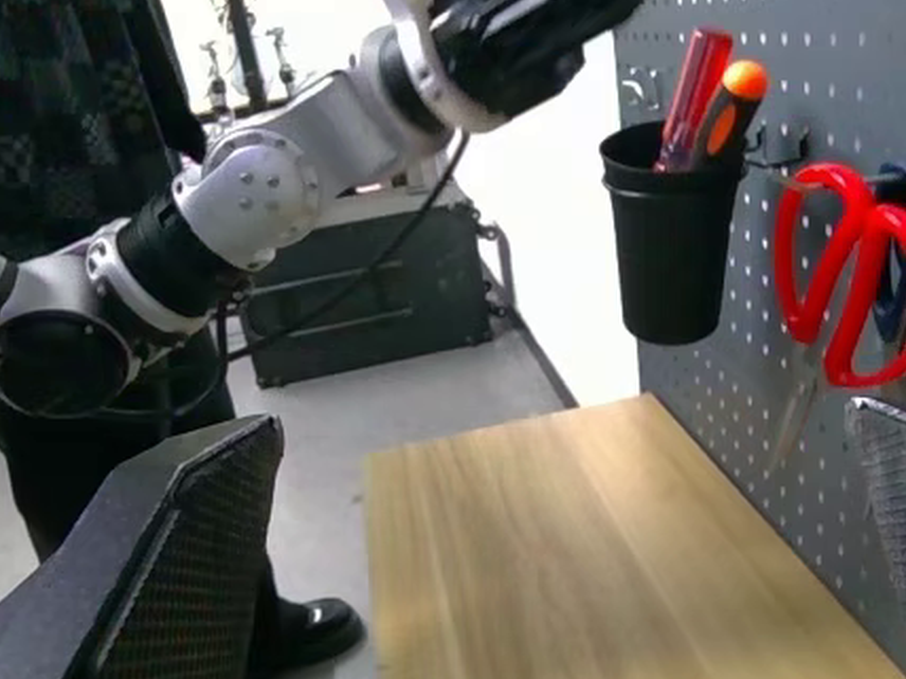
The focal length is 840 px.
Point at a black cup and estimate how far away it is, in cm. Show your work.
Location: (669, 216)
Edges: (617, 239), (729, 225)
Size in pixels = sqrt((729 - 617)^2 + (239 - 225)^2) = 113 px
Actual size: about 6.3 cm
Depth = focal length * actual size / size in pixels = 840 * 6.3 / 113 = 46.8 cm
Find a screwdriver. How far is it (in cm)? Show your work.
Location: (737, 100)
Edges: (712, 166), (750, 60)
Size in pixels = sqrt((750 - 712)^2 + (166 - 60)^2) = 113 px
Actual size: about 5.4 cm
Depth = focal length * actual size / size in pixels = 840 * 5.4 / 113 = 40.1 cm
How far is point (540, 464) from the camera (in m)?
0.719
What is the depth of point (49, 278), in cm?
40.6
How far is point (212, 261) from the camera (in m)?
0.405
